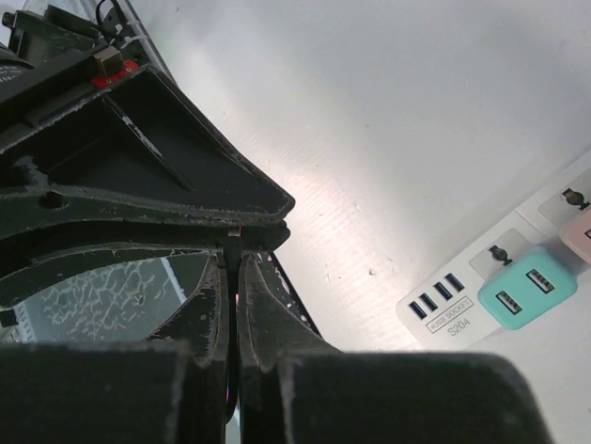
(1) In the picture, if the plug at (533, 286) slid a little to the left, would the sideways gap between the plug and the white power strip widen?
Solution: No.
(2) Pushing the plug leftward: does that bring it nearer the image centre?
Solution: Yes.
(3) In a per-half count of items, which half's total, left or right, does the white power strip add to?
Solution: Right.
